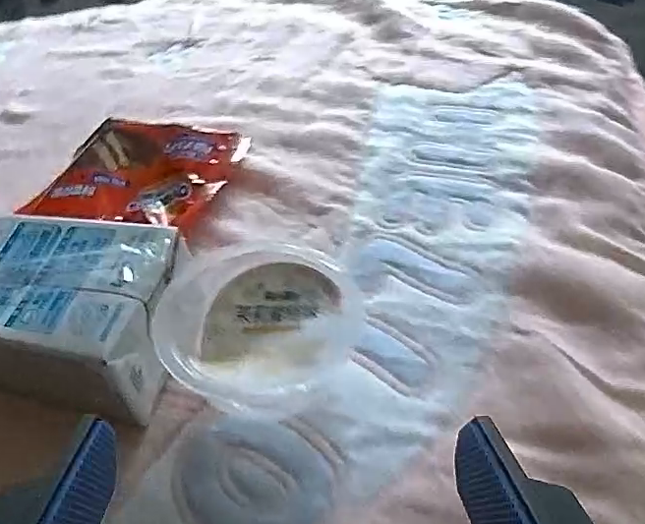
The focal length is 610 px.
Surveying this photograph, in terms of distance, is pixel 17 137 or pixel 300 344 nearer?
pixel 300 344

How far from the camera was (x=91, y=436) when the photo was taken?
10.3 centimetres

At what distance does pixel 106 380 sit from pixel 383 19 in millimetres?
352

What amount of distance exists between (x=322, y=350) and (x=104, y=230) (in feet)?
0.32

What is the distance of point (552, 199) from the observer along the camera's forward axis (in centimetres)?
26.8

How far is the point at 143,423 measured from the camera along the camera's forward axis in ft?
0.67

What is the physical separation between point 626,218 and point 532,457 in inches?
5.22

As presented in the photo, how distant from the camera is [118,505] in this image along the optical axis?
185 millimetres

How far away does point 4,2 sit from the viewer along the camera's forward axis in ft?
3.93

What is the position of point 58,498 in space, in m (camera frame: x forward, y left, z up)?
(0.085, 0.042, -0.038)

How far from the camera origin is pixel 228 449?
19.8 centimetres

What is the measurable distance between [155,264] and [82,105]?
0.25 m

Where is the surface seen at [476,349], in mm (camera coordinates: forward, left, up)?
(214, -56, -32)

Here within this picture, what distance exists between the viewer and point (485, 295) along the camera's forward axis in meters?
0.23

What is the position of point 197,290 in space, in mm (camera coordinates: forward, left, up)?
(211, 44, -10)

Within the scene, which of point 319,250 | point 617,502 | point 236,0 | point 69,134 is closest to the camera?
point 617,502

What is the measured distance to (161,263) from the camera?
0.678ft

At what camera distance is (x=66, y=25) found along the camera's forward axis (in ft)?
1.81

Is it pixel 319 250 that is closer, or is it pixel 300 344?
pixel 300 344

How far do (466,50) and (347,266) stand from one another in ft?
0.71

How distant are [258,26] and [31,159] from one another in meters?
0.21

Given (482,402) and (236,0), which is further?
(236,0)

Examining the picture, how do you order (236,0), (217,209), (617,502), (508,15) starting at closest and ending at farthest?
1. (617,502)
2. (217,209)
3. (508,15)
4. (236,0)
